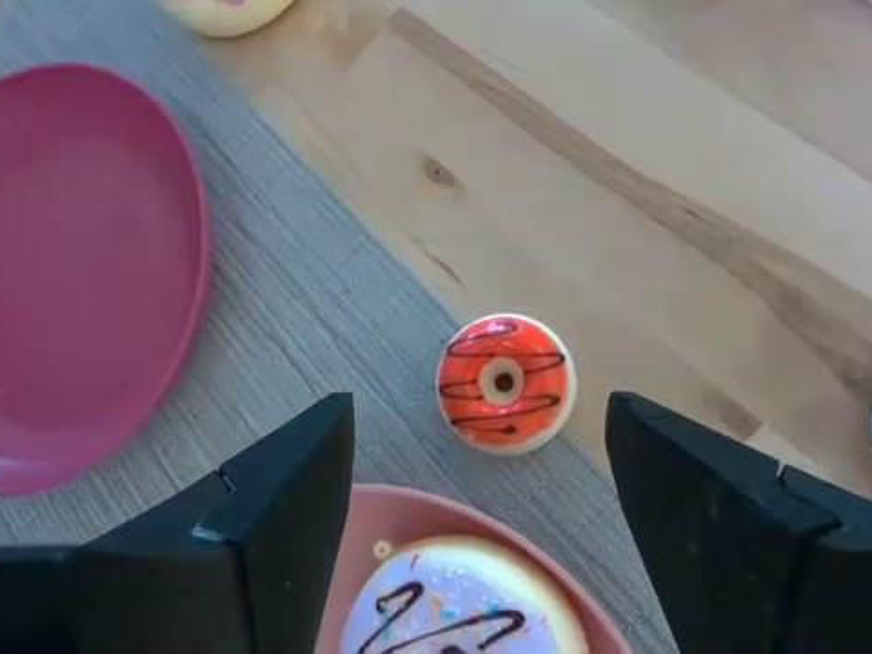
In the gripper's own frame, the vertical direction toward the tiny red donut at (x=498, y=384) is down.
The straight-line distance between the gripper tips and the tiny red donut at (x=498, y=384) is 10.6 cm.
